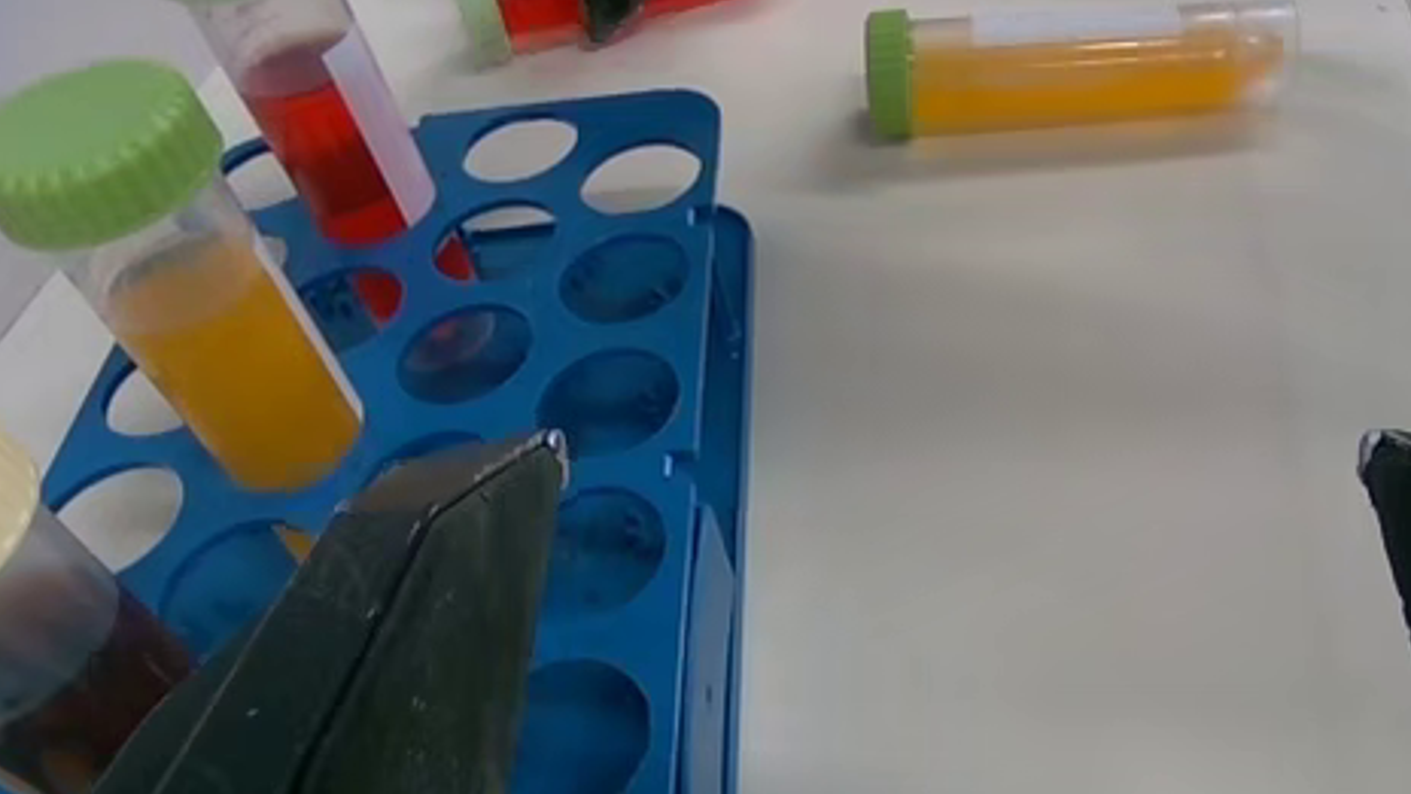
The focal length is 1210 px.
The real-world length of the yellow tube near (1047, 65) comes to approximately 0.114 m.
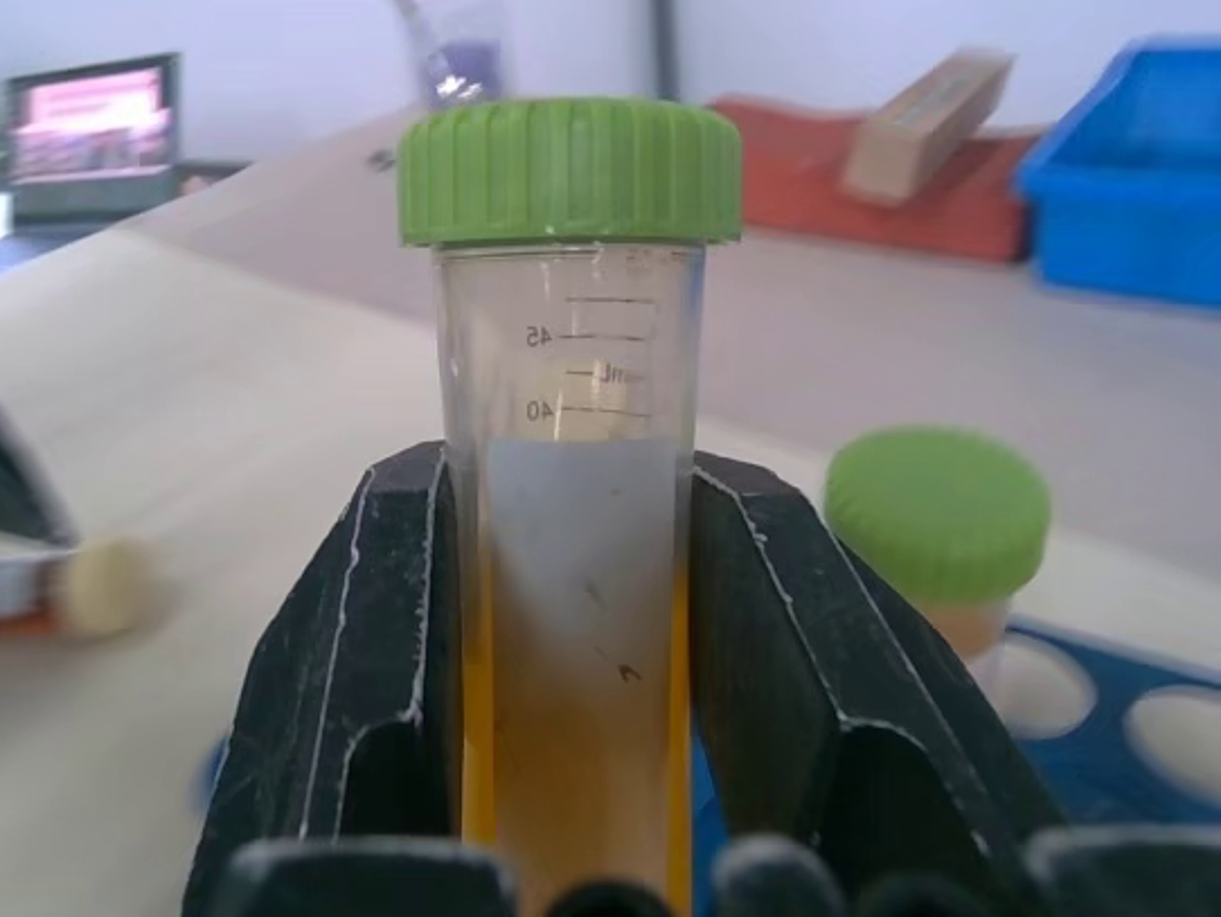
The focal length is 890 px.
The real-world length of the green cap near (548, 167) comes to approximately 0.031 m.
